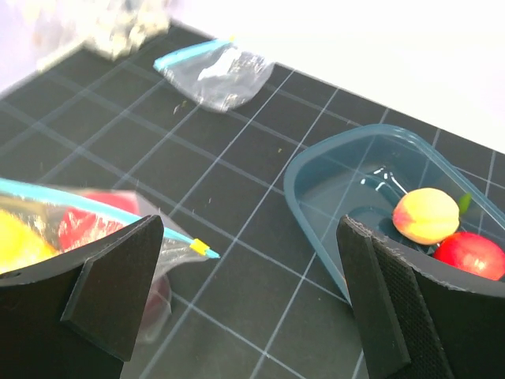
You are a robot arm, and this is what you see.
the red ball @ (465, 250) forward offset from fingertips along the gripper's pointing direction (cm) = 10.6
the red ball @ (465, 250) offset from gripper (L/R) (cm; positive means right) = 26.9
